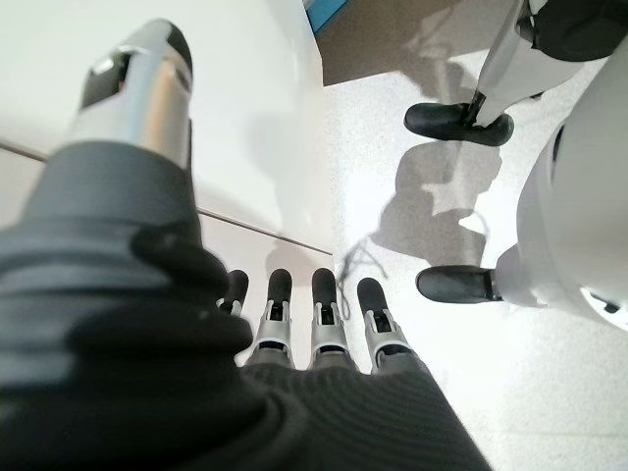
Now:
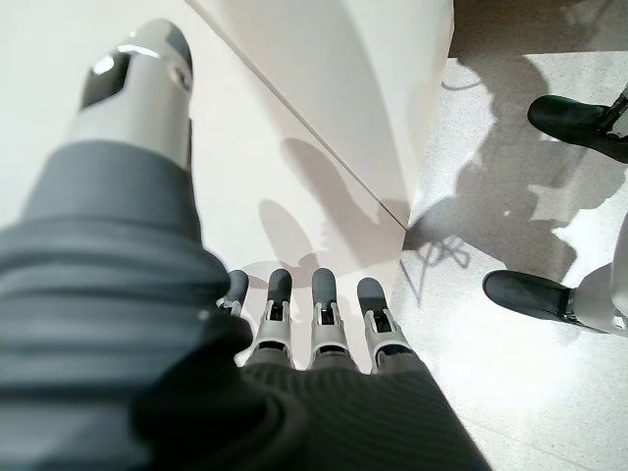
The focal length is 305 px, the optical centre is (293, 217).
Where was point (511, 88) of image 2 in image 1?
[385, 103]
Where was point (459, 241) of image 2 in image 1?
[384, 251]
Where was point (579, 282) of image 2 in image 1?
[495, 262]
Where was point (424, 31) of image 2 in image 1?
[295, 66]
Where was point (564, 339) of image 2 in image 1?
[500, 315]
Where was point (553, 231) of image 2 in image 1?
[458, 220]
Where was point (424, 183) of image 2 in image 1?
[337, 203]
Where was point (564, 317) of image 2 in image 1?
[493, 297]
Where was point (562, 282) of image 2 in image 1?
[481, 265]
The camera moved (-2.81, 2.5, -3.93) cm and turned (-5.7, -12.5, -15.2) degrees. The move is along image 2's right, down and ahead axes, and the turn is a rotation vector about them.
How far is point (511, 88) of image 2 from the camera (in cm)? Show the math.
Same point in image 1: (385, 103)
Lens distortion: too large to triangulate
Depth ≈ 61.9 cm
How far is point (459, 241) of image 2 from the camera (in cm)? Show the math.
Same point in image 1: (384, 251)
Lens distortion: small
Without the rotation = (384, 251) rotated by (5.7, 12.5, 15.2) degrees = (451, 256)
Shift in y = 256 - 241 = 15 px
Pixels from centre = 256 - 217 = 39 px
Depth = (focal length × move down - pixels from centre × move ahead) / shift = (305 × 2.5 - 39 × (-3.93)) / 15 = (762.5 - (-153.27)) / 15 = 915.77 / 15 = 61.1 cm
